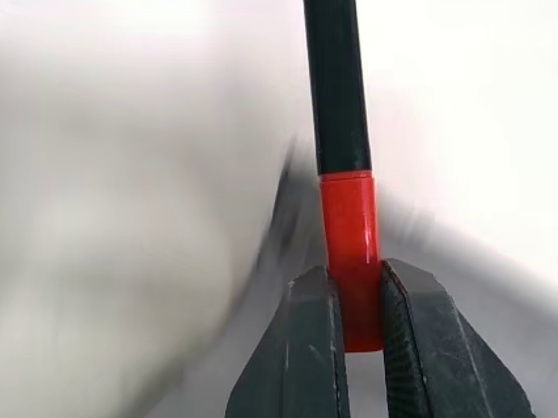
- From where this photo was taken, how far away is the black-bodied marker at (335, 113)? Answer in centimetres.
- Roughly 9.9 centimetres
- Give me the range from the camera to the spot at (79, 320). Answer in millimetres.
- Roughly 146 millimetres
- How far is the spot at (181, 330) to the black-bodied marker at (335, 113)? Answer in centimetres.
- Roughly 7.8 centimetres
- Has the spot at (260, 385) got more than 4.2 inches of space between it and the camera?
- Nope
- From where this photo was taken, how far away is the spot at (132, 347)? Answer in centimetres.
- Roughly 14.1 centimetres
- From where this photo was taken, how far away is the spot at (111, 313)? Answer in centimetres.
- Roughly 14.7 centimetres
